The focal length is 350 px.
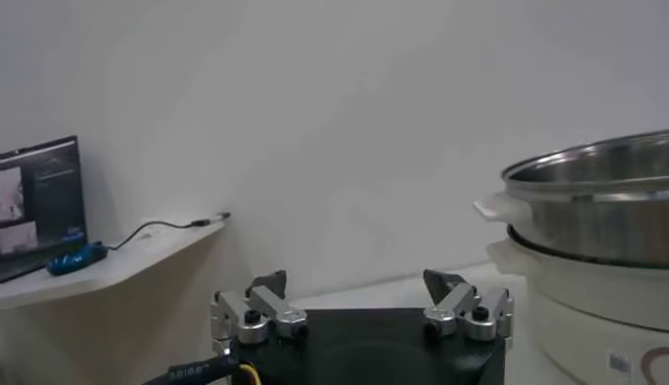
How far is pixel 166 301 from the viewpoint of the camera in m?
0.810

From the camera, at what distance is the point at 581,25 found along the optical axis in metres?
0.622

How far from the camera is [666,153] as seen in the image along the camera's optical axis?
440 mm

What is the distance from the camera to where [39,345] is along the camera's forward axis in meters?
0.871

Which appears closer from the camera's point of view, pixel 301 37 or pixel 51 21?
pixel 301 37

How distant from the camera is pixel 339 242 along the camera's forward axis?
738mm

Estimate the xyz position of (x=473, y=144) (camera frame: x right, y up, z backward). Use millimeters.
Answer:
(271, 104, -674)

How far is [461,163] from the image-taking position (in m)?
0.682

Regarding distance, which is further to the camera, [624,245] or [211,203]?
[211,203]

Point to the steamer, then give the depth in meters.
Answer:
[596, 198], 0.284 meters

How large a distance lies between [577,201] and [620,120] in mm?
489

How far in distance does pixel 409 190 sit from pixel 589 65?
0.397m

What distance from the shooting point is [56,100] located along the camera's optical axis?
0.770 meters

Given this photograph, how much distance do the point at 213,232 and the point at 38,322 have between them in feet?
1.776

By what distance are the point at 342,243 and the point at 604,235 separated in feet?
1.649

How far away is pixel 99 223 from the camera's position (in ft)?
2.633

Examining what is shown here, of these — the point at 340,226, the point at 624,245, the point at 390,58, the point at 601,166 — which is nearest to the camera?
the point at 624,245

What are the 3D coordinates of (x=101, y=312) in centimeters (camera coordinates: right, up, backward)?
(-56.9, -27.8, -83.6)
